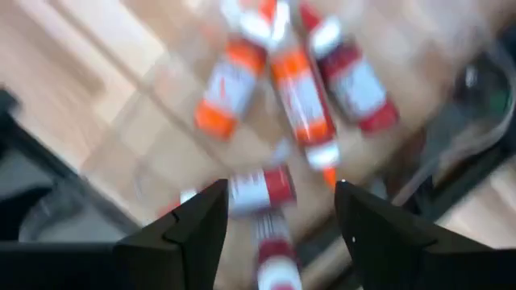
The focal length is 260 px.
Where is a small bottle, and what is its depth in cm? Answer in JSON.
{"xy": [300, 88], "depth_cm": 20.4}
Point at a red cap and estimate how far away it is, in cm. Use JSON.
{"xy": [310, 19], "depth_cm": 20.6}
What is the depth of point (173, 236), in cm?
6.2
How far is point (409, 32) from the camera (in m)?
0.234
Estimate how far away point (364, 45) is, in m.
0.234
